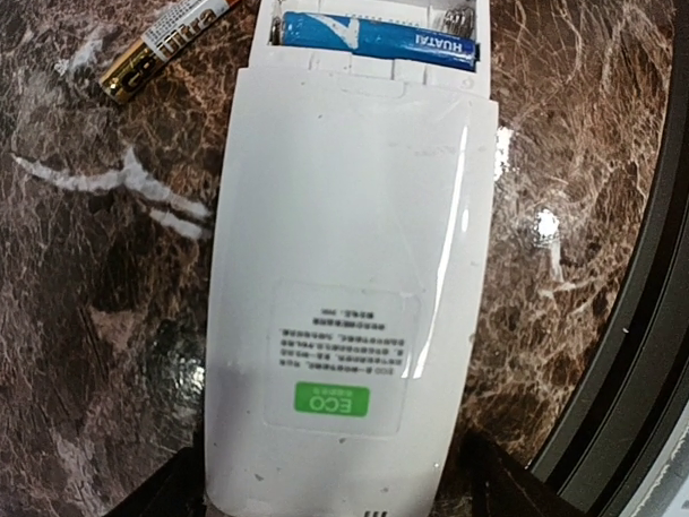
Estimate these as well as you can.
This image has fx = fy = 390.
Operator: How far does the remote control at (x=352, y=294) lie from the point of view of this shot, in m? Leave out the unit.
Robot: 0.073
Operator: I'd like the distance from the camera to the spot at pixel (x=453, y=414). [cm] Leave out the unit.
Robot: 7.6
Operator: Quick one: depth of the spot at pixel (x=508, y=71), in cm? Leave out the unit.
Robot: 8.7
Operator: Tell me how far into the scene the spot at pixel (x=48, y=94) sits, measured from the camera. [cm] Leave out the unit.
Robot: 8.4
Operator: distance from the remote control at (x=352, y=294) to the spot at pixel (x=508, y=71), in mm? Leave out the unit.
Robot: 71
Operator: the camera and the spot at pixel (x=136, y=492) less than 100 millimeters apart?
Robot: yep
